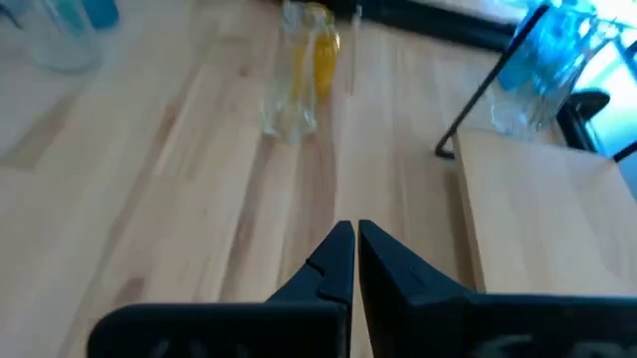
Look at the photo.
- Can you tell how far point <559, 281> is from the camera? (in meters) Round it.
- 0.27 meters
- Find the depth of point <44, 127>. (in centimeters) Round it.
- 30 centimeters
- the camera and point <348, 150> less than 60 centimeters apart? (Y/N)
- Y
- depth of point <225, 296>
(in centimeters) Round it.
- 26 centimeters
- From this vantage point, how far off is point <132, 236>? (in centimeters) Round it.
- 27 centimeters
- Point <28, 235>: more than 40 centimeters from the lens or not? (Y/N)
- N
